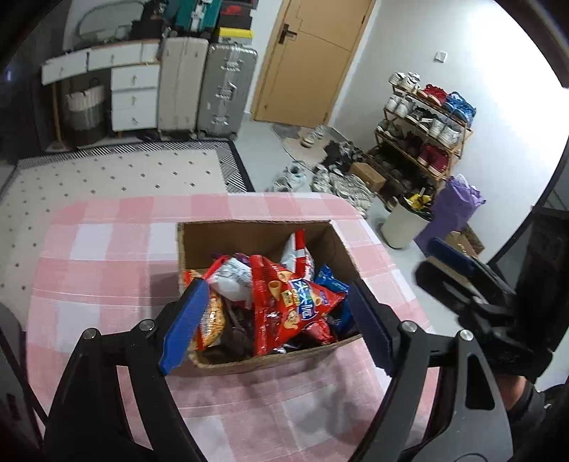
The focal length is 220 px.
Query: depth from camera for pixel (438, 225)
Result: around 1379 mm
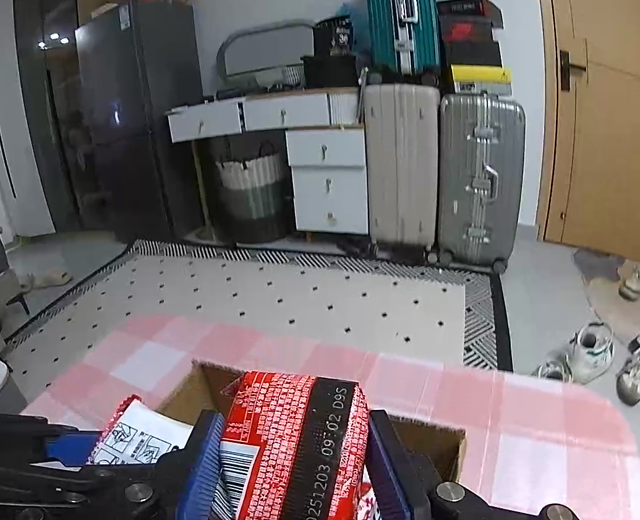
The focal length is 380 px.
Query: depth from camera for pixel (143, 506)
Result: around 63 mm
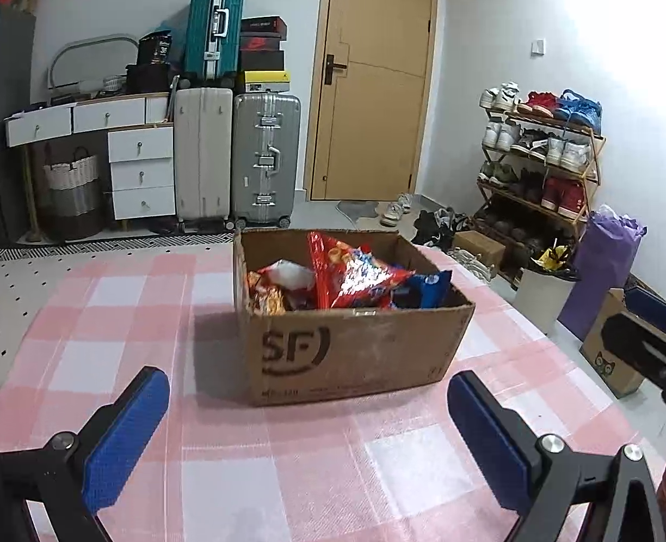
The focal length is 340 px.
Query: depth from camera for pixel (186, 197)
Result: around 1900 mm
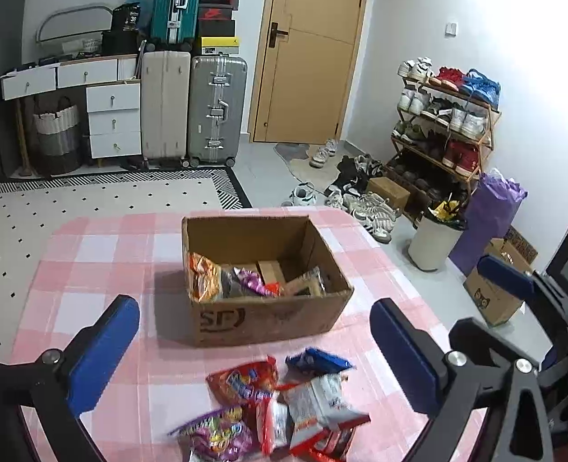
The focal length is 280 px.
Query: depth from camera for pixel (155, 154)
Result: around 1919 mm
